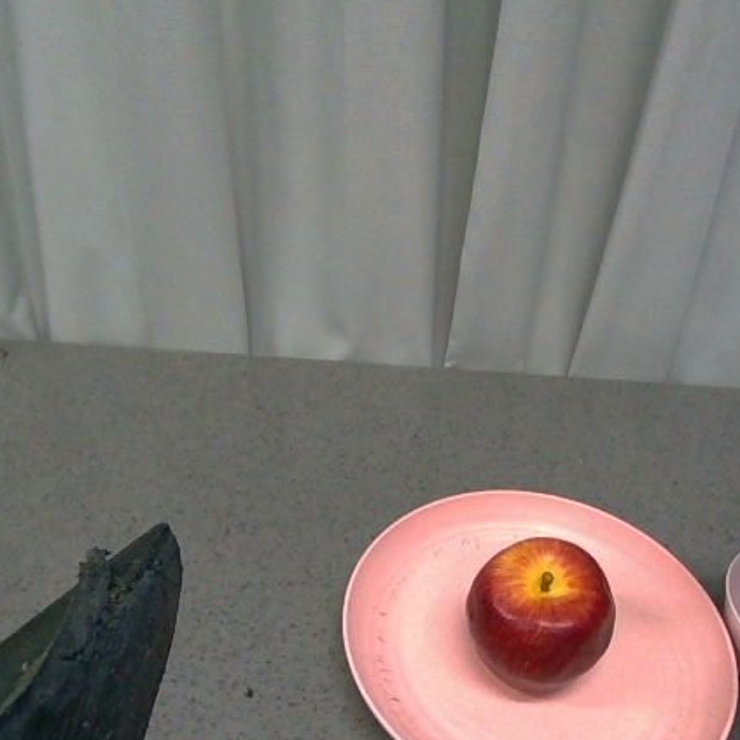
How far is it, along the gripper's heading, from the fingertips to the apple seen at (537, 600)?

The apple seen at (537, 600): 7.5 inches.

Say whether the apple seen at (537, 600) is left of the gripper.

No.

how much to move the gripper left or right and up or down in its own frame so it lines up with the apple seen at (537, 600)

The gripper should go 2.5 inches to the right and 7.8 inches down.

